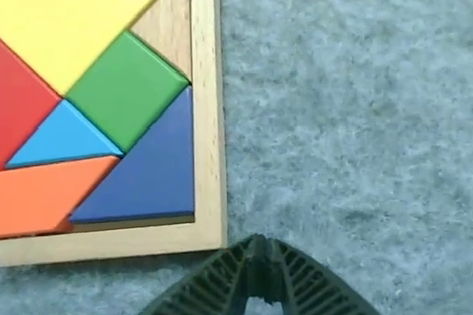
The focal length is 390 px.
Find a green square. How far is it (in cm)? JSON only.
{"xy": [125, 90], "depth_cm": 15.1}
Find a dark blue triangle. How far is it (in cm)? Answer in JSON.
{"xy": [151, 183], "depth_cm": 14.3}
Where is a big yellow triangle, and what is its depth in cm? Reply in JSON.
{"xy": [59, 29], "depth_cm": 16.2}
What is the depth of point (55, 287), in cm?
14.6
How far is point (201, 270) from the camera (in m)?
0.104
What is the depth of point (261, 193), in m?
0.145
